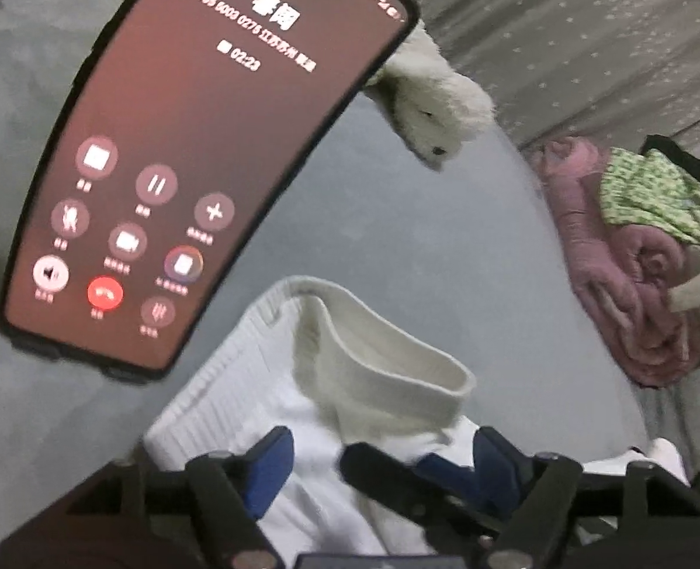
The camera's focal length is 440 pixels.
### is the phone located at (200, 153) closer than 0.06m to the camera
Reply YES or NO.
NO

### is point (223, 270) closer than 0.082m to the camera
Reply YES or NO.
NO

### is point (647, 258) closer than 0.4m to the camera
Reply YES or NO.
NO

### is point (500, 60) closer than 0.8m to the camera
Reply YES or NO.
NO

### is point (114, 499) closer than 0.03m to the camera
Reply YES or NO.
NO

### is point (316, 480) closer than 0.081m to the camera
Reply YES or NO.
NO

